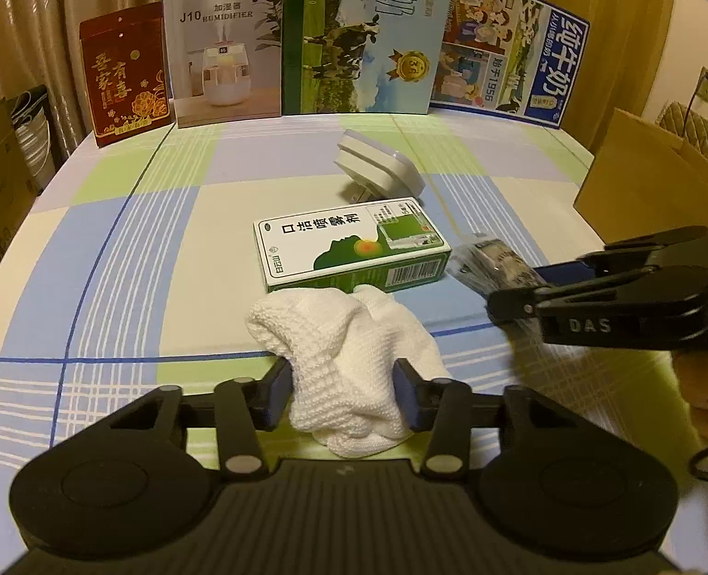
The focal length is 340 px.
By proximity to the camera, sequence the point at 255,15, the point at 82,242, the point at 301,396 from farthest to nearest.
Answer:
the point at 255,15 → the point at 82,242 → the point at 301,396

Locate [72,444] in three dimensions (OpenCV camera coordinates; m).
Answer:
(-0.061, 0.035, 0.050)

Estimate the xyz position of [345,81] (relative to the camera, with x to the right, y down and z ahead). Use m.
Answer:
(-0.009, -0.250, 0.365)

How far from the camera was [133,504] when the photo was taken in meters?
0.041

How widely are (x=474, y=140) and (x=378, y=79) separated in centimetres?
14.4

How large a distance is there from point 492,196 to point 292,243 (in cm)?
21.4

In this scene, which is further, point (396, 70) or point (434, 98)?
point (434, 98)

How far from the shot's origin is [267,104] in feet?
1.189

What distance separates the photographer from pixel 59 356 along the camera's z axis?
0.156 m

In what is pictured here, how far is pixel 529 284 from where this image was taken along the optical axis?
0.200 m

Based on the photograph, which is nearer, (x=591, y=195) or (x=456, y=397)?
(x=456, y=397)

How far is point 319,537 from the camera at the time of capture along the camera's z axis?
0.043m

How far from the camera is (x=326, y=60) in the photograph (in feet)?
1.110

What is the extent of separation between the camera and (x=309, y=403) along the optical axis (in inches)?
5.09

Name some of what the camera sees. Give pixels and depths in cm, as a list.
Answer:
- white plug-in night light [376, 168]: 23.2 cm
- white knitted cloth [339, 341]: 13.9 cm
- packet [491, 262]: 20.9 cm

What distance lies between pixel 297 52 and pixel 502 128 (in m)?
0.308

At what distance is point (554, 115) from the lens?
472 mm

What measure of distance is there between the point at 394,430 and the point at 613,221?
0.302 m
